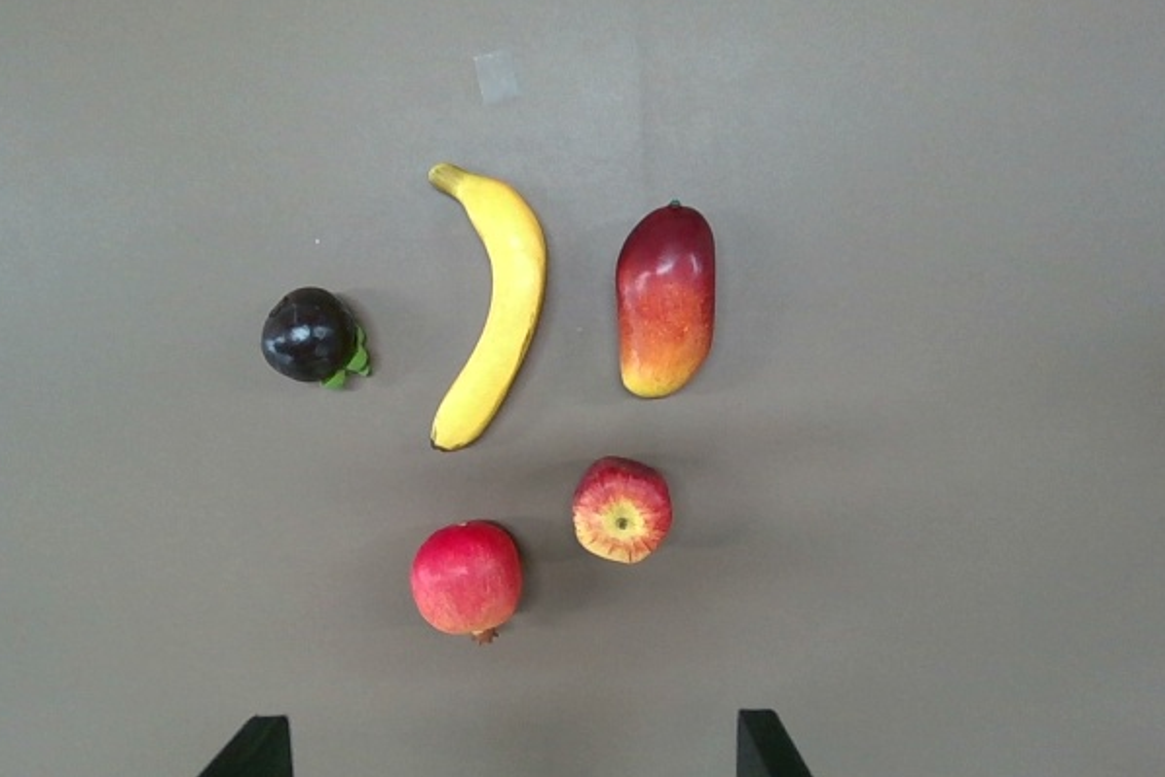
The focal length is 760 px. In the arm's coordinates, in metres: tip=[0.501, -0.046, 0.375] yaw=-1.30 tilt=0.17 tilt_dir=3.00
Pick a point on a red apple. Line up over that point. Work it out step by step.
Red apple: at (624, 509)
Going straight down, the gripper lands at: (588, 402)
Error right in the image ≈ 0.025 m
Error up in the image ≈ -0.060 m
Image right, in the arm's axes = (cos(yaw), sin(yaw)) = (cos(-1.30), sin(-1.30)) = (0.267, -0.964)
Image up, in the arm's axes = (-sin(yaw), cos(yaw)) = (0.964, 0.267)
Move = error right * image right + error up * image up = 0.025 * (0.267, -0.964) + (-0.060) * (0.964, 0.267) = (-0.051, -0.040) m
Goal = tip + move = (0.501, -0.046) + (-0.051, -0.040) = (0.450, -0.086) m
Length of the move = sqrt((-0.051)^2 + (-0.040)^2) = 0.065 m
Already lined up (within 0.02 m)? 0.065 >= 0.02, so no
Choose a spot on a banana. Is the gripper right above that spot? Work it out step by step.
Banana: at (511, 232)
Going straight down, the gripper lands at: (588, 402)
Error right in the image ≈ -0.047 m
Error up in the image ≈ 0.116 m
Image right, in the arm's axes = (cos(yaw), sin(yaw)) = (cos(-1.30), sin(-1.30)) = (0.267, -0.964)
Image up, in the arm's axes = (-sin(yaw), cos(yaw)) = (0.964, 0.267)
Move = error right * image right + error up * image up = -0.047 * (0.267, -0.964) + 0.116 * (0.964, 0.267) = (0.099, 0.076) m
Goal = tip + move = (0.501, -0.046) + (0.099, 0.076) = (0.600, 0.030) m
Length of the move = sqrt(0.099^2 + 0.076^2) = 0.125 m
Lined up (within 0.02 m)? 0.125 >= 0.02, so no
